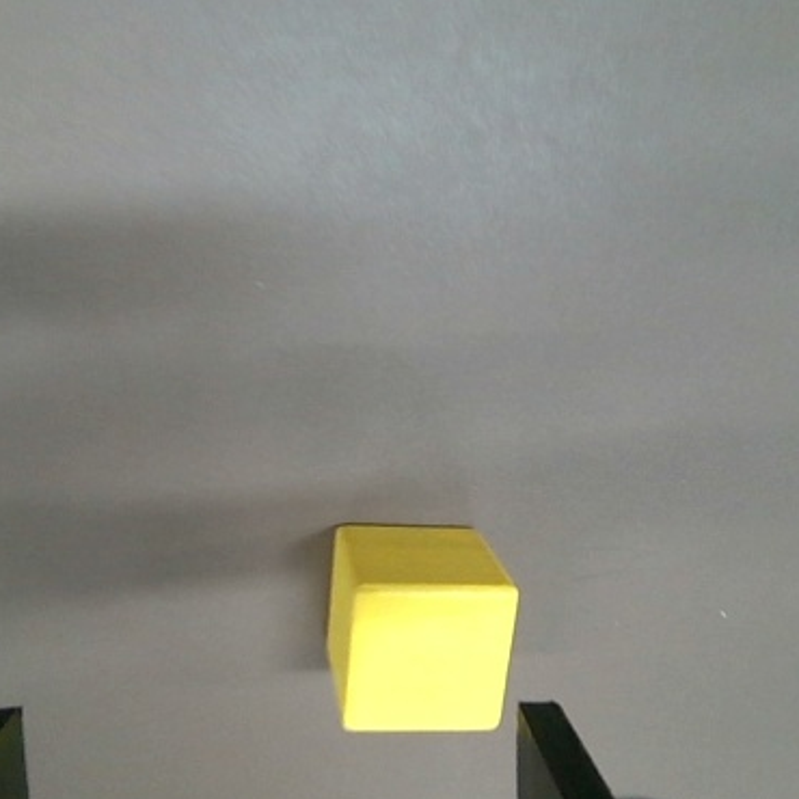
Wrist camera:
remaining fingertip advance to the yellow block	76 millimetres
the yellow block left or right of hand	Right
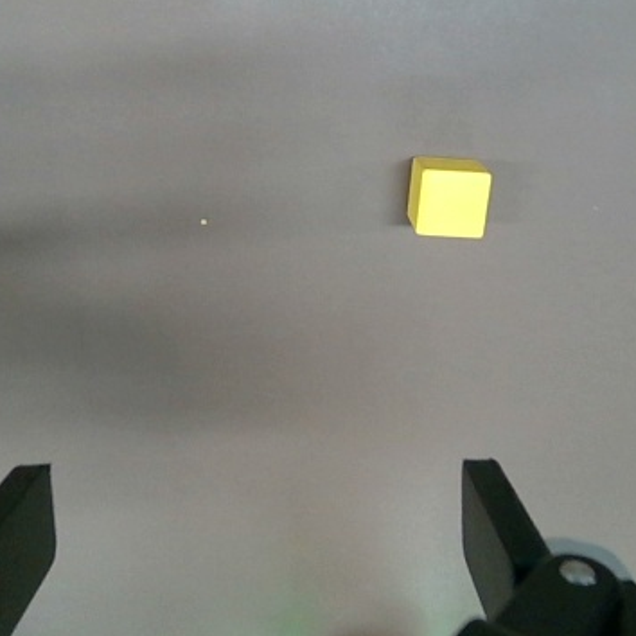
remaining fingertip advance to the yellow block	337 millimetres
the yellow block left or right of hand	Right
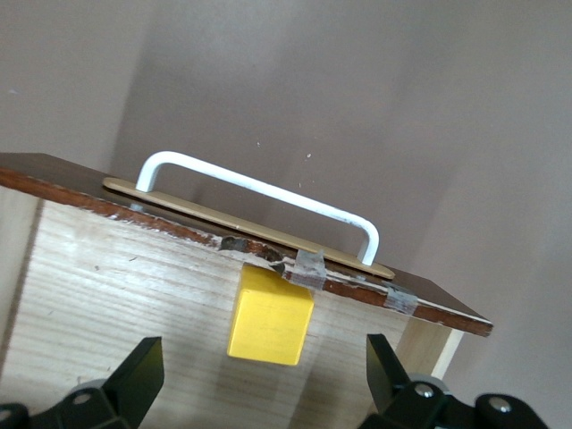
remaining fingertip advance to the yellow block	59 millimetres
the white handle left or right of hand	Left
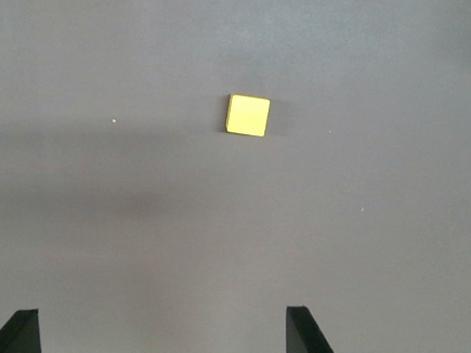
remaining fingertip advance to the small bright-yellow cube	397 millimetres
the small bright-yellow cube left or right of hand	Right
